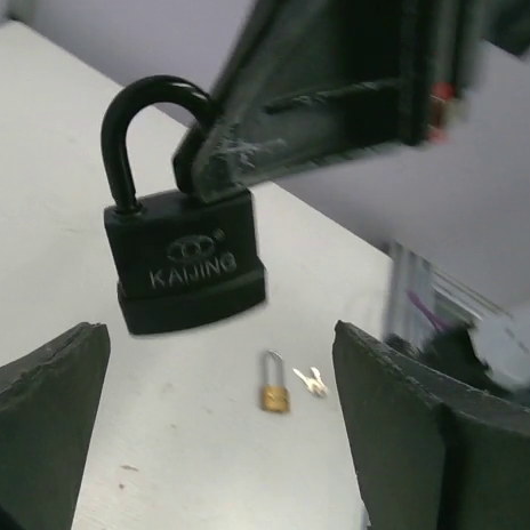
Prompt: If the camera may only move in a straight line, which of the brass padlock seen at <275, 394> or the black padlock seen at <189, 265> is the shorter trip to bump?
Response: the black padlock

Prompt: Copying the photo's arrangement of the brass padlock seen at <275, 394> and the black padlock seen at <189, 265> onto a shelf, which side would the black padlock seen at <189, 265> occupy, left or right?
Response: left

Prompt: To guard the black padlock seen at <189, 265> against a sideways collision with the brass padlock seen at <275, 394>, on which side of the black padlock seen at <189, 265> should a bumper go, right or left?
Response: right

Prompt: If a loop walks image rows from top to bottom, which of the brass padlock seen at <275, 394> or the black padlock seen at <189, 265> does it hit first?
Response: the black padlock

